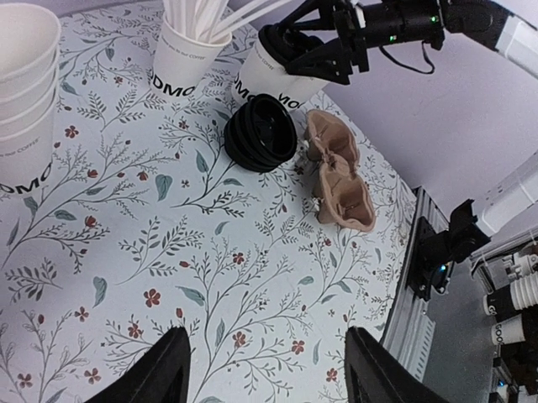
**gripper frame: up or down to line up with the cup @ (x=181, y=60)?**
up

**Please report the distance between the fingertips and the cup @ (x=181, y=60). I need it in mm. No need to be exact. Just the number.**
303

